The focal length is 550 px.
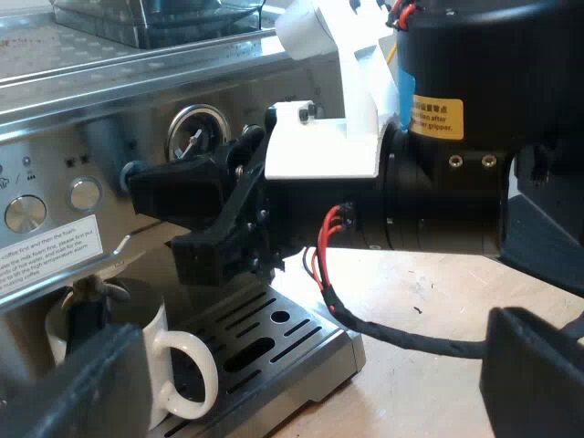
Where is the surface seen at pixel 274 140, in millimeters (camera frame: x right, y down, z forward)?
(-11, -41, 244)

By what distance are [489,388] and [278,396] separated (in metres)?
0.36

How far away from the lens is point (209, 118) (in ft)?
1.07

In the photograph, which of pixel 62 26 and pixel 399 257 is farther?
pixel 399 257

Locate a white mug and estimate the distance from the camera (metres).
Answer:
(160, 351), 0.393 metres

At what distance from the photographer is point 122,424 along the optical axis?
0.10 meters

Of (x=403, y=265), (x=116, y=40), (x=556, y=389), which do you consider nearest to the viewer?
(x=556, y=389)

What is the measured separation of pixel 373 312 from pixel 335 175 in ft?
1.41

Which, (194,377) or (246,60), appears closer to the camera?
(246,60)

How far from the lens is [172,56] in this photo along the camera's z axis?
323mm

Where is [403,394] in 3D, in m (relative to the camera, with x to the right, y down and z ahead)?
(0.100, 0.154, 0.530)

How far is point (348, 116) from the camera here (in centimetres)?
22.9

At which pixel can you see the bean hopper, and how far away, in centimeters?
[155, 18], 35.2 centimeters

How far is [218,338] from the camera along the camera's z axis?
50.8cm

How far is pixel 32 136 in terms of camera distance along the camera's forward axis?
0.832 ft

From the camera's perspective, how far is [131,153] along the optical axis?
0.969ft

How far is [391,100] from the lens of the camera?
0.24 meters

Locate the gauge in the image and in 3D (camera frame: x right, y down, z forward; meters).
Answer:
(196, 132), at (-0.061, -0.059, 0.327)

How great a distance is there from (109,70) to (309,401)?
0.35 meters

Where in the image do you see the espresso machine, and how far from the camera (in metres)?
[109, 100], 0.277 metres

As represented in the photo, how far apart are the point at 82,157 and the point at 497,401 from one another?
23.0 centimetres
